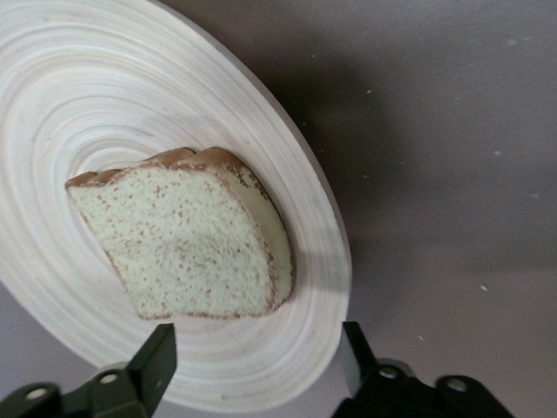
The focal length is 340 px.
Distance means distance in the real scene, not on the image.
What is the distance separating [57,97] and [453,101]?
22.1cm

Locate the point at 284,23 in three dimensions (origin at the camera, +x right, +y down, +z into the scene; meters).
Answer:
(0.002, -0.092, 0.165)

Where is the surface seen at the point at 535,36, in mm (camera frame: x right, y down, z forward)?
(104, -71, 136)

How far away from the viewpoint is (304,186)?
0.16m

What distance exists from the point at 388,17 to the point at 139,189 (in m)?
0.16

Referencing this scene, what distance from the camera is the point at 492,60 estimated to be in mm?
144

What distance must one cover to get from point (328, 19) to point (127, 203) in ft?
0.50

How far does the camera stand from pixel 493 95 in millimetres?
150

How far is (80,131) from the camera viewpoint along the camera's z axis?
214 millimetres

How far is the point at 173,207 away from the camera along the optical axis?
0.19 meters

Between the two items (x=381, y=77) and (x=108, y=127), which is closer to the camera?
(x=381, y=77)

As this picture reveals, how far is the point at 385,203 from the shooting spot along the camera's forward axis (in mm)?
190

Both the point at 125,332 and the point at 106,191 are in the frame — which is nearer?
the point at 106,191

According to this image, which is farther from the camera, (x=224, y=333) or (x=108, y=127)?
(x=224, y=333)

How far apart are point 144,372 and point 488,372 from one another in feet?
0.71

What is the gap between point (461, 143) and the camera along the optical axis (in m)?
0.16

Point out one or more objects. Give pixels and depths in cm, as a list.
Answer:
- plate [78, 104]: 19.9 cm
- single toast [187, 243]: 20.0 cm

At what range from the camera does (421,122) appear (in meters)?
0.17
